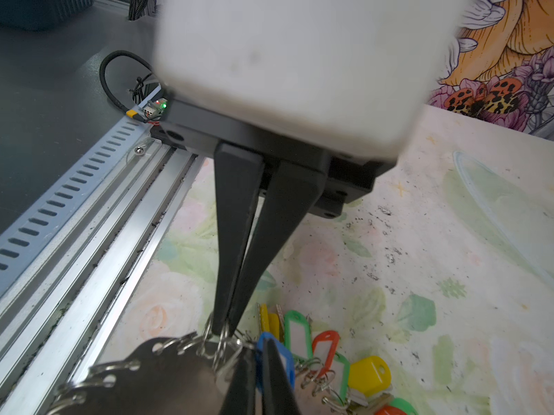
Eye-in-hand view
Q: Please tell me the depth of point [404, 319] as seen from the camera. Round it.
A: Approximately 9 in.
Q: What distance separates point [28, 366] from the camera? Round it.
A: Approximately 6 in.
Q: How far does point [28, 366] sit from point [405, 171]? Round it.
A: 19 in or so.
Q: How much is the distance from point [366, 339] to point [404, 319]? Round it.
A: Roughly 2 in in a straight line.
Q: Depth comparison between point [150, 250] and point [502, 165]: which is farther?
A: I think point [502, 165].
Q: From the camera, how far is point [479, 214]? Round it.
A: The camera is 14 in from point [479, 214].
